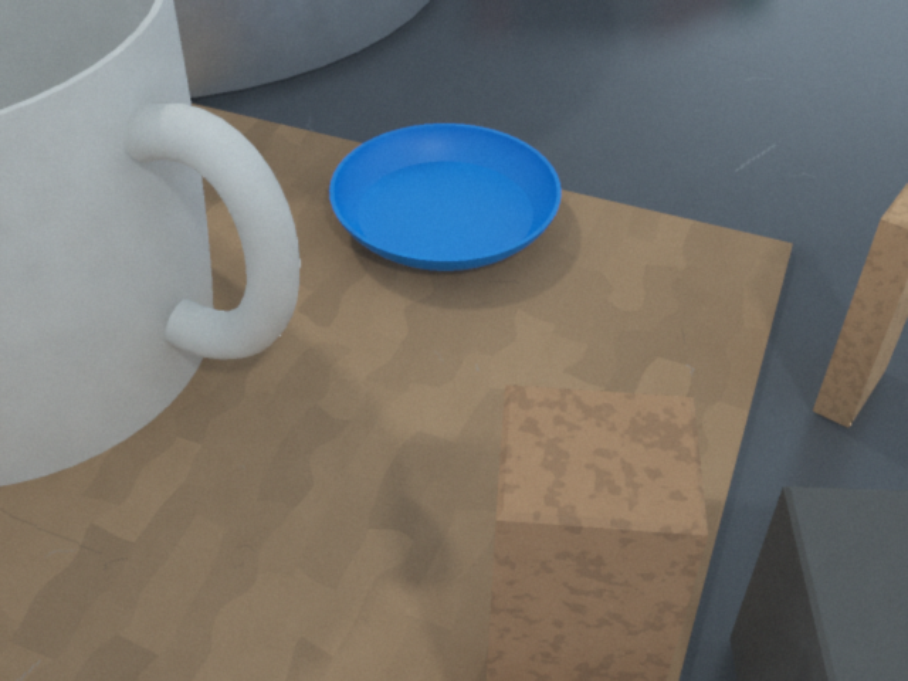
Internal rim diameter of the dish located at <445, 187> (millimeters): 57 millimetres
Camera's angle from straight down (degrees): 46 degrees
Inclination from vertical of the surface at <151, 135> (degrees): 23 degrees
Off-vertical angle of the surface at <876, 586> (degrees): 90 degrees
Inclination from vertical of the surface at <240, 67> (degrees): 0 degrees
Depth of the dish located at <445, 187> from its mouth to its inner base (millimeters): 8 millimetres
